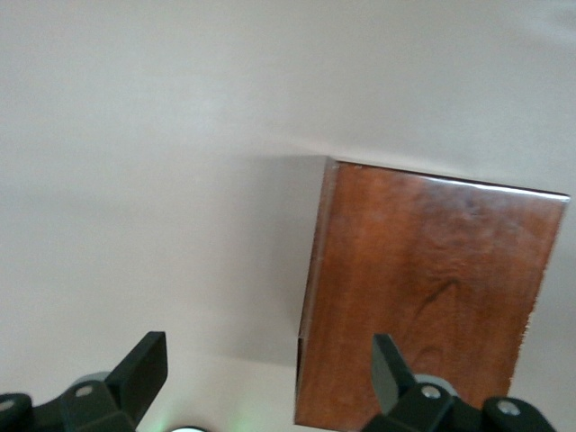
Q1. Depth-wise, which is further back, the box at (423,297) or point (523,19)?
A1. Point (523,19) lies farther out.

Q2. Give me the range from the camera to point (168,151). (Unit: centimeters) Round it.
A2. Roughly 61 cm from the viewpoint.

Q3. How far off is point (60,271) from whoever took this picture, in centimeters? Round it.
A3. Roughly 66 cm from the viewpoint.

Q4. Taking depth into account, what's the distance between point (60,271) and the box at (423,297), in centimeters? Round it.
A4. Roughly 65 cm in a straight line.

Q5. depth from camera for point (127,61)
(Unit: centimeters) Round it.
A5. Looks like 58 cm.

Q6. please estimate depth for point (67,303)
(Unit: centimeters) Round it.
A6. That's 67 cm.

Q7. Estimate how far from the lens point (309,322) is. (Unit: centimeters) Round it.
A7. 44 cm, roughly.

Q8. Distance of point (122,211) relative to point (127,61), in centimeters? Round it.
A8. It's about 26 cm.

